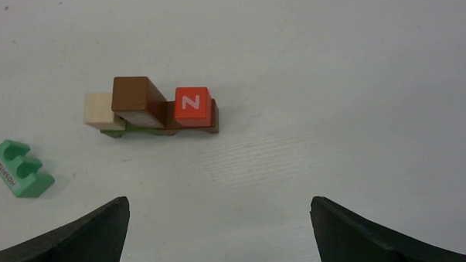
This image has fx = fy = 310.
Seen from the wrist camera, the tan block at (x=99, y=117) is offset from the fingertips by 0.113 metres left.
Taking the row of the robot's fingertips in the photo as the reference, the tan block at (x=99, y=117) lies above it.
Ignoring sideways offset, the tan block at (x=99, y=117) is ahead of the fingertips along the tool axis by 0.124 metres.
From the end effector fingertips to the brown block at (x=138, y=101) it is 0.132 metres.
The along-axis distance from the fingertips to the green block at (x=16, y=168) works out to 0.108 metres.
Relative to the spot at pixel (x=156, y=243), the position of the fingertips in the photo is higher.
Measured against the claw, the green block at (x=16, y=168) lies left.
